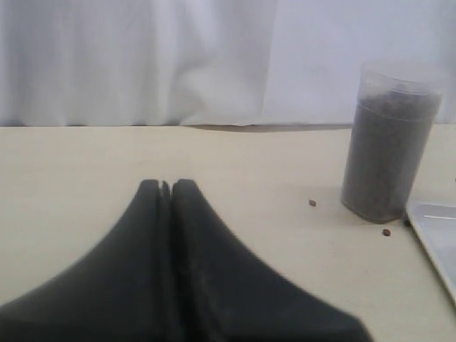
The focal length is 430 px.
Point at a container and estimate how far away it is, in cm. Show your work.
Pixel: (388, 145)
Endpoints: (377, 222), (406, 62)
Apparent size = sqrt((406 - 377)^2 + (222 - 62)^2) = 163 px
Actual size ≈ 18.7 cm
Distance from the camera = focal length * actual size / apparent size = 430 * 18.7 / 163 = 49.3 cm
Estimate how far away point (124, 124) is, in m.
0.759
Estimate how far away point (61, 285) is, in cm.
6.4
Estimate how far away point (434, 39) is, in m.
0.719
